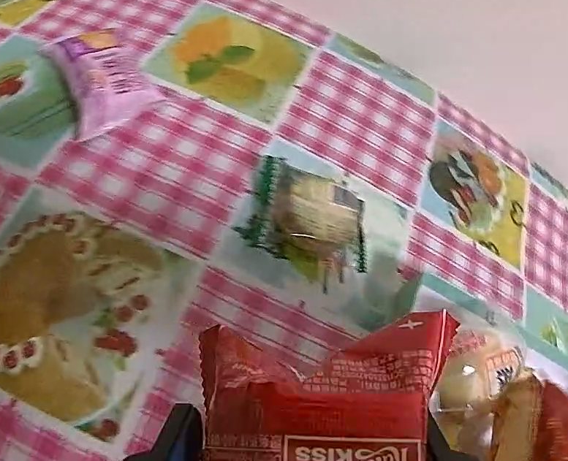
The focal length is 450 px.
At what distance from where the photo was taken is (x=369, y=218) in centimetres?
32.3

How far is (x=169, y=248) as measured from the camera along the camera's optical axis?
0.254 metres

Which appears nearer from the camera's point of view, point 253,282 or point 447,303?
point 253,282

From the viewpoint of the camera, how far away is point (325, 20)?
417 millimetres

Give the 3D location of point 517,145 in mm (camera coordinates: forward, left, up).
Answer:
(443, -254, 102)

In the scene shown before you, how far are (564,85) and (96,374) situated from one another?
468 millimetres

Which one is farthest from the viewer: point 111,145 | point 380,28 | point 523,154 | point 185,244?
point 523,154

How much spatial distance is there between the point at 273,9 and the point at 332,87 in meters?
0.111

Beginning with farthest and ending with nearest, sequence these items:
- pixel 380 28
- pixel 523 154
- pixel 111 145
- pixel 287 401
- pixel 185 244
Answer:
pixel 523 154
pixel 380 28
pixel 111 145
pixel 185 244
pixel 287 401

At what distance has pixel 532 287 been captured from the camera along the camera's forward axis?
35.5cm

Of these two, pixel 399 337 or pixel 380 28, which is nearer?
pixel 399 337

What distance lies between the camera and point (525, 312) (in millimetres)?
336

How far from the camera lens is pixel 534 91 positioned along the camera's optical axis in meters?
0.392

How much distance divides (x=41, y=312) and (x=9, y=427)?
0.063 meters

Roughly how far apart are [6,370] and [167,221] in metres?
0.127

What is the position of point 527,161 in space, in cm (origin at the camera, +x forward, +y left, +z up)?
(43.5, -26.1, 8.3)

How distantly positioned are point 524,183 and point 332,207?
25.0cm

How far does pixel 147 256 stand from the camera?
0.812ft

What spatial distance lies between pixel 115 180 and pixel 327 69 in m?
0.216

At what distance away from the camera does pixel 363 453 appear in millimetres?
77

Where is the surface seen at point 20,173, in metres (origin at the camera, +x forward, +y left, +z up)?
(0.247, 0.164, 0.041)

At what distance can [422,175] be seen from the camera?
36.5cm

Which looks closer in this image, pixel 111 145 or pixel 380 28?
pixel 111 145
